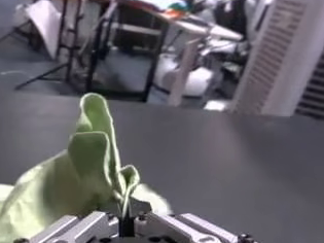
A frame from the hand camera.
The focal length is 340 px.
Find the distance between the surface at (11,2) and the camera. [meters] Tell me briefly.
In this image, the depth of the surface at (11,2) is roughly 4.741 m.
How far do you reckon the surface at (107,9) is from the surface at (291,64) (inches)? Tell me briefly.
The surface at (107,9) and the surface at (291,64) are 48.2 in apart.
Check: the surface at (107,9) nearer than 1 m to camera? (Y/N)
N
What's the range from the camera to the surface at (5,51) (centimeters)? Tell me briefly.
The distance between the lens and the surface at (5,51) is 299.7 cm.
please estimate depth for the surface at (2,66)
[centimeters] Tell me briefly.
Along the camera's viewing axis, the surface at (2,66) is 266.3 cm out.
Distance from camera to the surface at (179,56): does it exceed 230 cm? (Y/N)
Y
